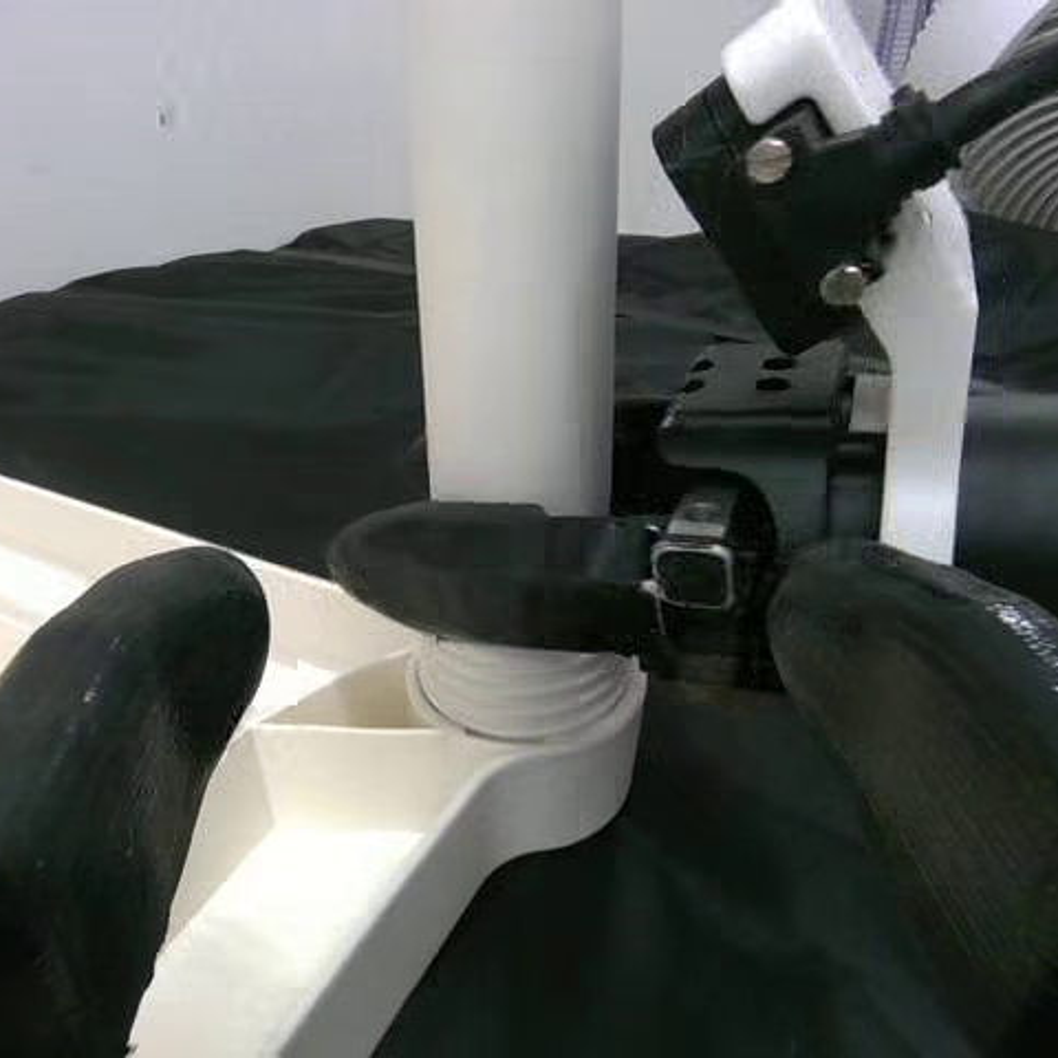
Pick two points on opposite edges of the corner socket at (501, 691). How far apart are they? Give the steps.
Real span ≈ 4.8 cm
Edge pixels: (407, 682), (640, 706)
Apparent span = √((640 - 407)² + (706 - 682)²) = 234 px
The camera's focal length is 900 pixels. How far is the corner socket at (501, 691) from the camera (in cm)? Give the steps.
Distance from the camera = focal length · real span / apparent span = 900 · 4.8 / 234 = 18.5 cm
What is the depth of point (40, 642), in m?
0.072
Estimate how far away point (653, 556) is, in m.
0.139
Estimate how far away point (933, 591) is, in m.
0.076
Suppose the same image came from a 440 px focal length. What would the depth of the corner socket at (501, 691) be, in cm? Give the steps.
Distance from the camera = focal length · real span / apparent span = 440 · 4.8 / 234 = 9.0 cm
